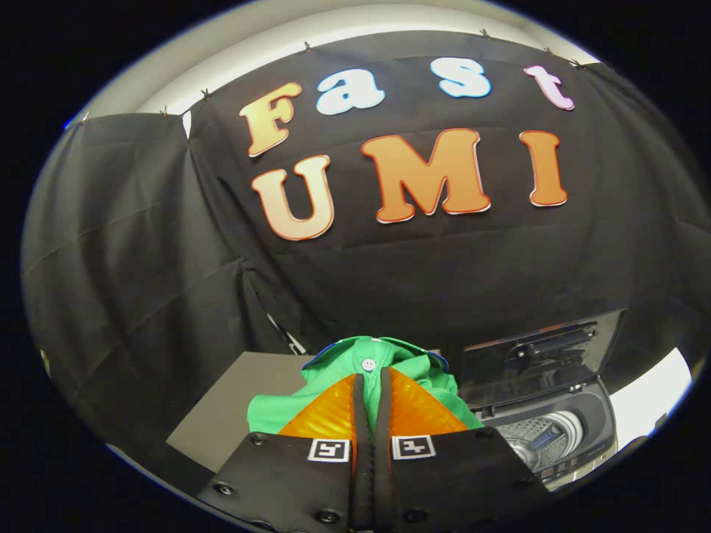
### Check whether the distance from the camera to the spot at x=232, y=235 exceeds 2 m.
Nope.

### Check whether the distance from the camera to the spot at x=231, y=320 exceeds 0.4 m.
Yep.

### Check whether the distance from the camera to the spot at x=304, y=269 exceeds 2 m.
Nope.

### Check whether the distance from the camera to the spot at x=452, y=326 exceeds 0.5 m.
Yep.

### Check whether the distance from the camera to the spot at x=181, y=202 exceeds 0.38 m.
Yep.

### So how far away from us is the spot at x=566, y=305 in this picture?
Approx. 70 cm.

